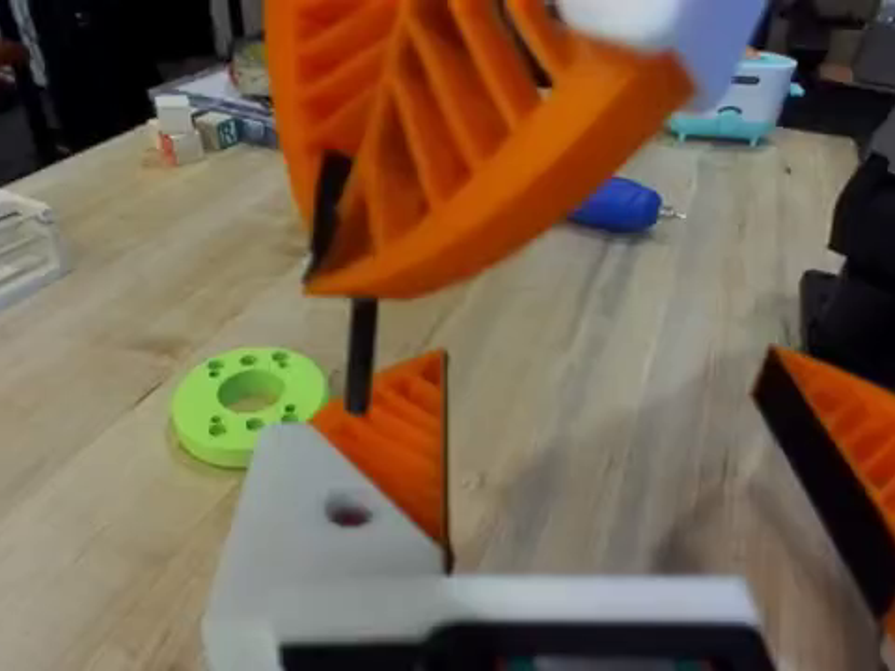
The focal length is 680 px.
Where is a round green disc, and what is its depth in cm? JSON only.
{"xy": [254, 388], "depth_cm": 40.8}
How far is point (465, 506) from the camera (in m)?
0.357
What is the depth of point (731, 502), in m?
0.368
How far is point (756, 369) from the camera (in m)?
0.463
